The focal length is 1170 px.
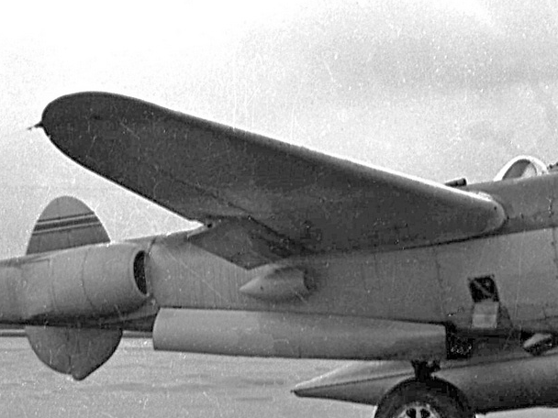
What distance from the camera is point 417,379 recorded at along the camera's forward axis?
9.91m

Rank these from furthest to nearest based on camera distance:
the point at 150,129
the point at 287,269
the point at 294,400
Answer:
the point at 294,400 > the point at 287,269 > the point at 150,129

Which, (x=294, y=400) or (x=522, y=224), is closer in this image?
(x=522, y=224)

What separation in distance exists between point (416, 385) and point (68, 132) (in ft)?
11.7

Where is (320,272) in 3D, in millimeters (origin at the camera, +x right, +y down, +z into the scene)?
(370, 564, 10297)

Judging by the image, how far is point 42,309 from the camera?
40.4 ft

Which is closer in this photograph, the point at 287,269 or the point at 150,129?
the point at 150,129

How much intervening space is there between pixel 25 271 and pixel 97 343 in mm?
1093

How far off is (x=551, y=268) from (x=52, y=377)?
24042mm

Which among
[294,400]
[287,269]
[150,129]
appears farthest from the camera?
[294,400]

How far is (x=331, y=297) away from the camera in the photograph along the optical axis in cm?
1025

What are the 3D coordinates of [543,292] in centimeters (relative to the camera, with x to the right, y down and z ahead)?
(215, 68, 935)

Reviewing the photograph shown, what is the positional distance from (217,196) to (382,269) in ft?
5.04

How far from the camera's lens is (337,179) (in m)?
9.15

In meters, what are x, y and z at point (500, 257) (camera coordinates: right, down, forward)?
(1.82, 0.39, 9.48)

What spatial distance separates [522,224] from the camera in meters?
9.47

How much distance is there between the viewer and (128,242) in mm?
11909

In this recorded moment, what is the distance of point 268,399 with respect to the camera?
2220cm

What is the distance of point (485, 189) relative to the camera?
32.4ft

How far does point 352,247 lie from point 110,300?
2.92m

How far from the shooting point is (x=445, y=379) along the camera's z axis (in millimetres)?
10651

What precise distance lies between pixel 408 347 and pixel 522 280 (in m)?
1.21
